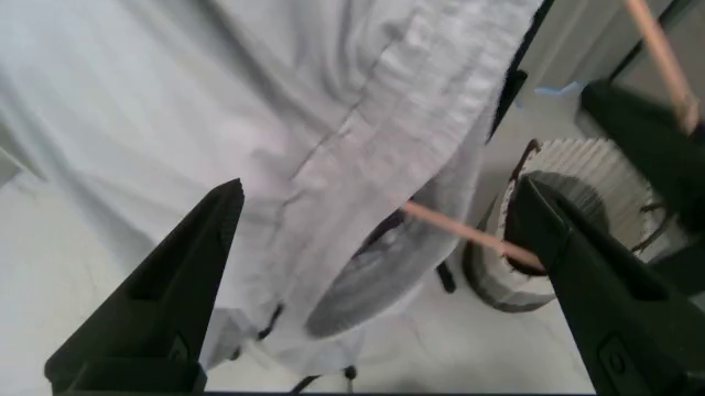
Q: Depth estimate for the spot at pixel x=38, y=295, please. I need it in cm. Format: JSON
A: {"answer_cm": 115.0}
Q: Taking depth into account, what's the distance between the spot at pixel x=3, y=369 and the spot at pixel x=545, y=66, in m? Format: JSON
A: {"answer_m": 2.176}
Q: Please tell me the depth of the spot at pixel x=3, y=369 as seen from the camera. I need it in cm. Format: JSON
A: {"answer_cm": 103.9}
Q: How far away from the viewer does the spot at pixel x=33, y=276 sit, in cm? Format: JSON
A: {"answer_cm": 118.0}
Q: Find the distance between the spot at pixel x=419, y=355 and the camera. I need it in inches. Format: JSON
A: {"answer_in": 43.9}
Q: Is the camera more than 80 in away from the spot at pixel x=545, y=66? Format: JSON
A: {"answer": false}
